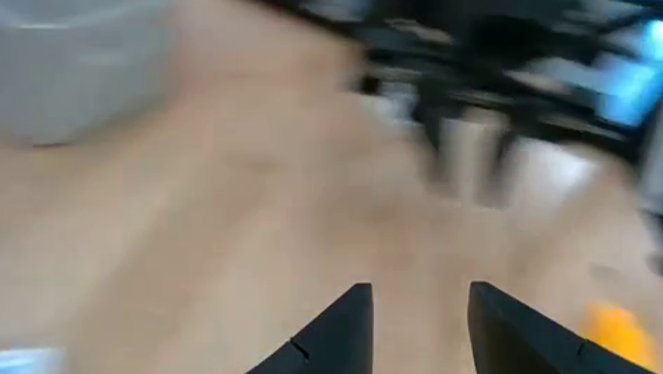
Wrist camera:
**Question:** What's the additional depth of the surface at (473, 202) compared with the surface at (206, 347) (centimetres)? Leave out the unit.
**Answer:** 16.6

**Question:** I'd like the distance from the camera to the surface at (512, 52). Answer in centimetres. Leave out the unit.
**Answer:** 30.3

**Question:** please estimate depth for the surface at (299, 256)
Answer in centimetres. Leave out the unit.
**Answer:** 29.2

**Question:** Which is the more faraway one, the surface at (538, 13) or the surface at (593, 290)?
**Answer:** surface at (593, 290)

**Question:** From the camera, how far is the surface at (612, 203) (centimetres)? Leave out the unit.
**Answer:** 47.2

